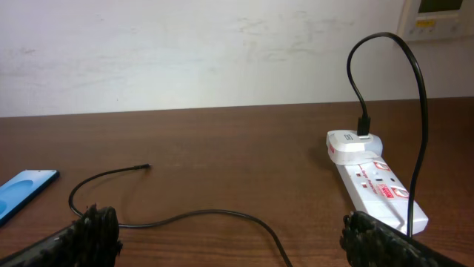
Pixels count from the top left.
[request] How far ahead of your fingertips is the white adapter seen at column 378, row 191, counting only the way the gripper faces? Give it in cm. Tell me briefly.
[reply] Roughly 17.1 cm.
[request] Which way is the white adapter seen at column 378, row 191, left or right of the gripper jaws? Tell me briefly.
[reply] Going by the photo, right.
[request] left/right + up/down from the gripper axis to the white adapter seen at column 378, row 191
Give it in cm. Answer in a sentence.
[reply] It's 17.9 cm right and 12.1 cm down in the gripper's frame.
